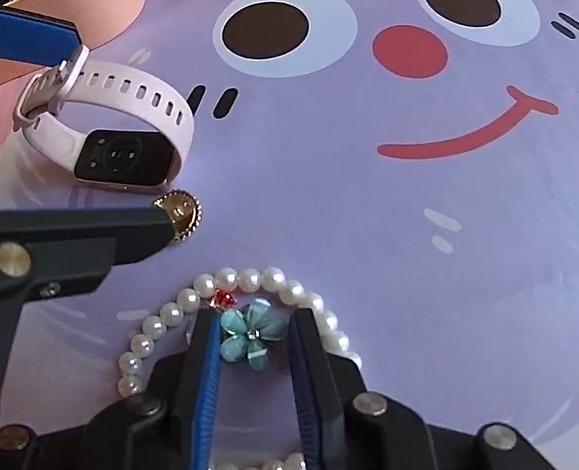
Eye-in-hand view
### how far away is pixel x=319, y=404 from the camera in this shot
(Unit: inches)
Around 3.2 in.

### How far away does pixel x=287, y=381 sit from the point where this was shot? (Unit: inches)
Approximately 5.2 in.

### Tell me: pixel x=573, y=260 or pixel x=514, y=94, which is nearer the camera?
Pixel x=573, y=260, I think.

### Pixel x=376, y=243 or pixel x=433, y=73, farther from camera?
Pixel x=433, y=73 is further away.

### Let me know the depth of pixel x=314, y=299. (Unit: inches)
Looks like 5.4 in.

### If you measured straight from pixel x=376, y=243 to pixel x=314, y=299 with a ruler, what would you get? (Unit: inches)
That's roughly 1.1 in.

